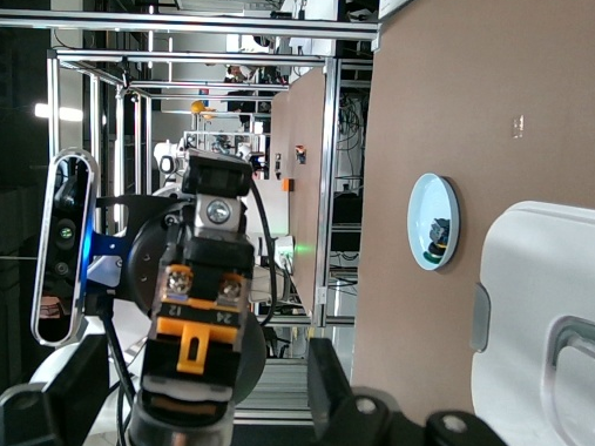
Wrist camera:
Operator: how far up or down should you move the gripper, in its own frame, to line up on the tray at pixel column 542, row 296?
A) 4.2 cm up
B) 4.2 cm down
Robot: B
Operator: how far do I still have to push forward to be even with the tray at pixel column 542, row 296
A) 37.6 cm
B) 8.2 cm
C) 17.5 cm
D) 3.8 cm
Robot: C
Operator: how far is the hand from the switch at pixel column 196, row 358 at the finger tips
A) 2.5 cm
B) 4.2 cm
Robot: B
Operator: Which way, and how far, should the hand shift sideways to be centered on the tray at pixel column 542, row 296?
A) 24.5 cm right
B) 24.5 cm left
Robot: A
